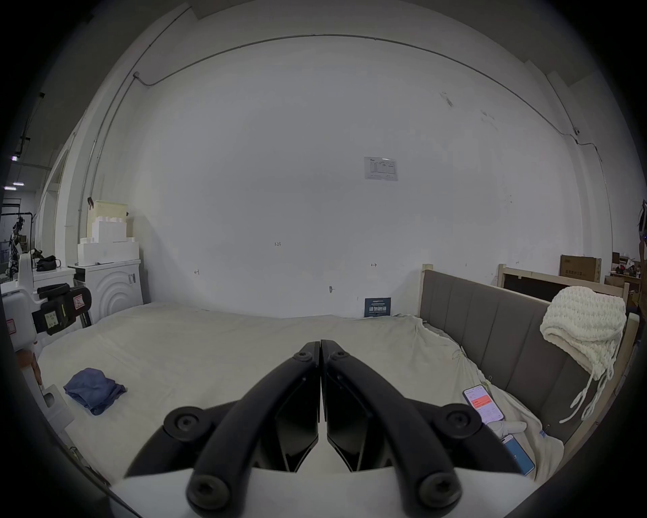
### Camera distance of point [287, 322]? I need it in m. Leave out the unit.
1.060

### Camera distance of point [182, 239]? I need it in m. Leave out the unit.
1.201

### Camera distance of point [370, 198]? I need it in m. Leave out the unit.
1.165

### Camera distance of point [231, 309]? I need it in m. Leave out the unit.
1.222

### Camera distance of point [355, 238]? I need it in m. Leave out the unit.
1.183

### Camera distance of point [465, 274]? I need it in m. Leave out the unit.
1.175

